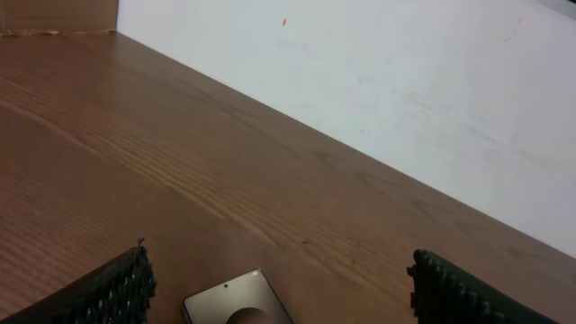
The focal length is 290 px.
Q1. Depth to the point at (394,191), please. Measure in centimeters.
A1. That's 54.0 centimeters.

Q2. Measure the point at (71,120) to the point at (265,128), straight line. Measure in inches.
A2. approx 11.4 inches

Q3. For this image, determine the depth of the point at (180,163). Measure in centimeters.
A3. It's 37.0 centimeters away.

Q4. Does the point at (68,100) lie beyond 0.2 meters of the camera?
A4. yes

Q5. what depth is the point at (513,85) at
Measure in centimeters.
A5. I'd estimate 50.7 centimeters.

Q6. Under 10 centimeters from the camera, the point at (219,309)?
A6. no

